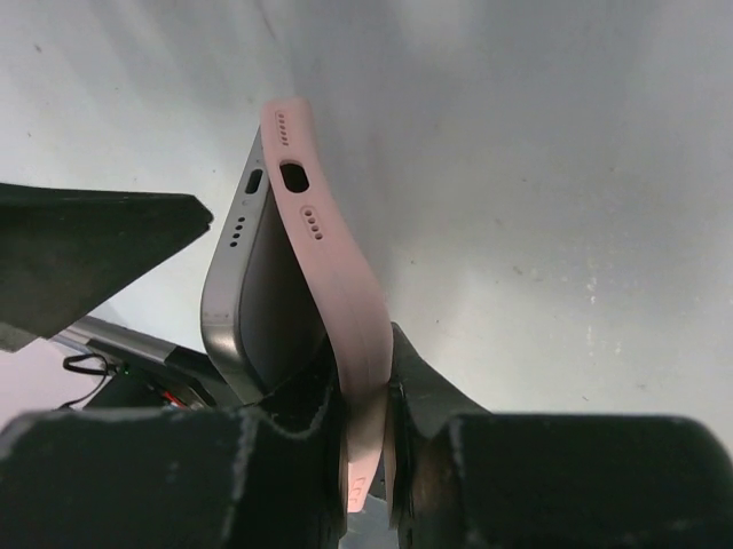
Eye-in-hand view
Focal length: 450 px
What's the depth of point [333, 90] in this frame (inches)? Roughly 5.3 inches.
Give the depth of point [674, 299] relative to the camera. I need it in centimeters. Roughly 13.0 centimeters.
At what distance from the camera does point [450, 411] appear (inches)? Roughly 3.0 inches.
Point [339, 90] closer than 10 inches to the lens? Yes.
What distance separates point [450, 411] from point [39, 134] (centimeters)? Roughly 27.3 centimeters.
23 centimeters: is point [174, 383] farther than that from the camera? Yes.
